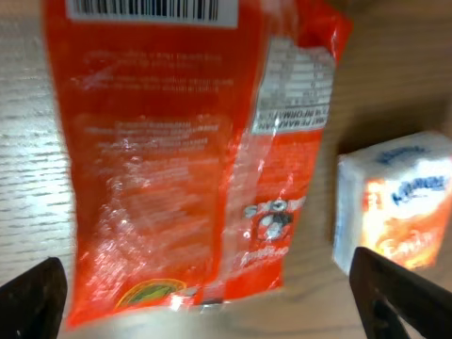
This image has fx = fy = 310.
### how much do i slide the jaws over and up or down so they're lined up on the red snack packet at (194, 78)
It needs 2 mm to the left and 55 mm up.

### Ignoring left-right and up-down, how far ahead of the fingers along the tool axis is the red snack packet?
I'd say 43 mm.

